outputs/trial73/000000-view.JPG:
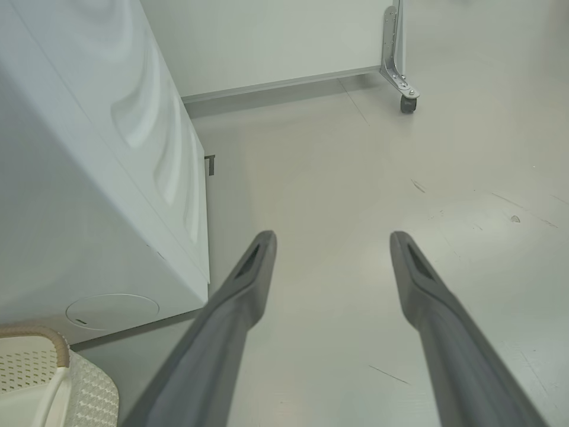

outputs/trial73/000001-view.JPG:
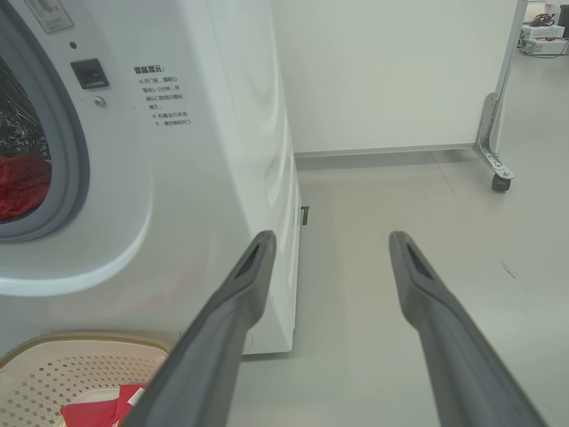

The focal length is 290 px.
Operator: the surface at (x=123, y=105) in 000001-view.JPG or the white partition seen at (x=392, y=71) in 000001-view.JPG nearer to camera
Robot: surface at (x=123, y=105) in 000001-view.JPG
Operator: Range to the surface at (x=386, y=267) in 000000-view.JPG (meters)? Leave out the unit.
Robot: 0.488
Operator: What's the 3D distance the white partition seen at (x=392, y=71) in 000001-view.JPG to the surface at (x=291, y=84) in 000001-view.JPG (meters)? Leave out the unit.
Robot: 0.282
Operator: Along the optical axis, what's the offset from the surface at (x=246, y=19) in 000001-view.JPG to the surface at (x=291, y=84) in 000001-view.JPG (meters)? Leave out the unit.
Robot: 0.481
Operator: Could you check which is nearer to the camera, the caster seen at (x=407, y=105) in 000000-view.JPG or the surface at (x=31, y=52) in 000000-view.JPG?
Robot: surface at (x=31, y=52) in 000000-view.JPG
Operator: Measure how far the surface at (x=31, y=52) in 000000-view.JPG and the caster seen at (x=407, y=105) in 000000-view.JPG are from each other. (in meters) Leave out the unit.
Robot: 0.803
